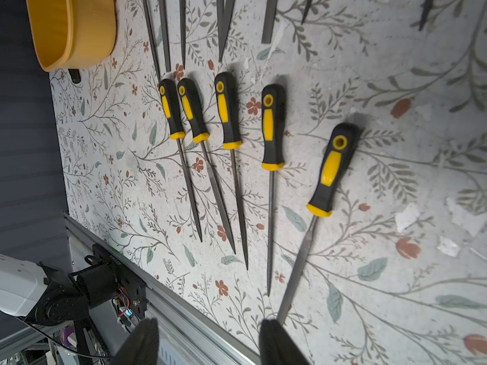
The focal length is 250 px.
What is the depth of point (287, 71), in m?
0.188
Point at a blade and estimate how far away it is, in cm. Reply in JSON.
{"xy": [210, 168], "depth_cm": 25.5}
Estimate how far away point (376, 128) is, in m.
0.156
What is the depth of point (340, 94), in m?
0.167
